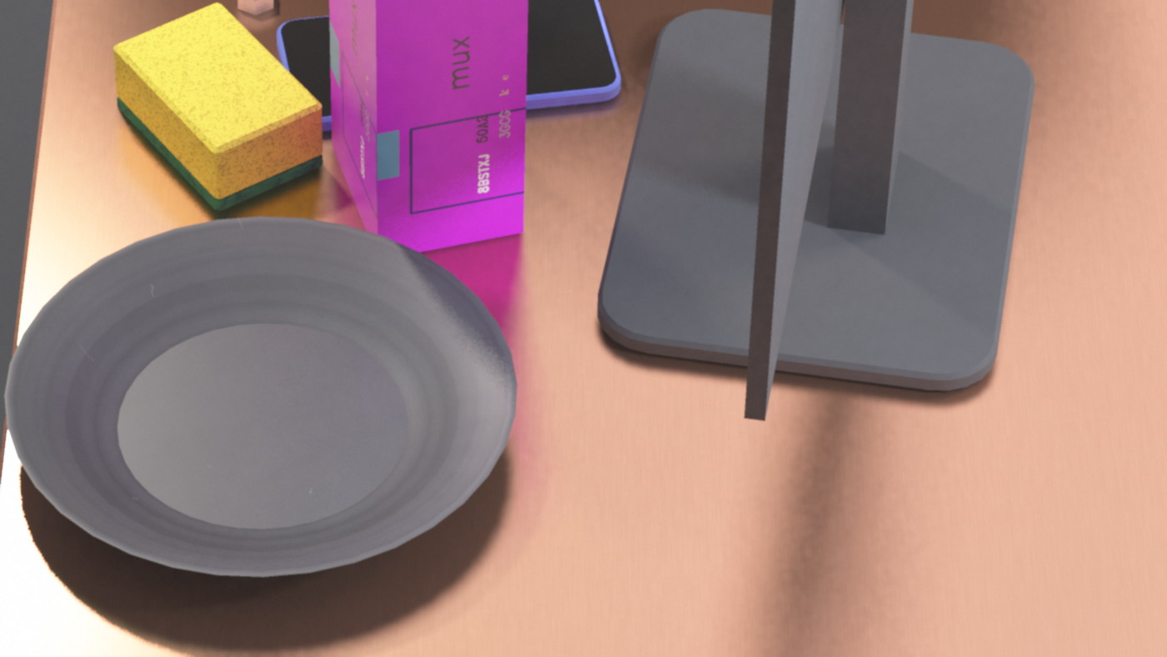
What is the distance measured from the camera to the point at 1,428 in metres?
2.764

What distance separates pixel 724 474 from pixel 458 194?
6.97 inches

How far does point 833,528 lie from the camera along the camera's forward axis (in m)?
1.876

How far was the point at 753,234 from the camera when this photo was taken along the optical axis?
198.6 cm

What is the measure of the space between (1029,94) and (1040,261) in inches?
3.86

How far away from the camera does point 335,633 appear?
1828 millimetres

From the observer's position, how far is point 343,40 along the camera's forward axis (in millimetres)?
1964

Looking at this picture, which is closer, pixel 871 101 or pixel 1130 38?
pixel 871 101

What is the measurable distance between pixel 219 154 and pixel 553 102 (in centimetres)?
16.3

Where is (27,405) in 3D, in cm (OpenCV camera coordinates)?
(-22.6, 3.1, 188.5)

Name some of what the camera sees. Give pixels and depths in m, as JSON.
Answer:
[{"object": "sponge", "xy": [218, 106], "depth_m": 1.998}, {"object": "plate", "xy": [261, 396], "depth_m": 1.916}]

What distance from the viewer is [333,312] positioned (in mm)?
1948

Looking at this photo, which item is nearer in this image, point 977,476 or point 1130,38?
point 977,476

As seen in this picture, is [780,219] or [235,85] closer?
[780,219]

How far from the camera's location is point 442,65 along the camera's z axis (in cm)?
191.7

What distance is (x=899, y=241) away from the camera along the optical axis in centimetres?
198.5

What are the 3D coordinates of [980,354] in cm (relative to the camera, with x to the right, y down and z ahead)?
(16.6, 1.1, 193.6)
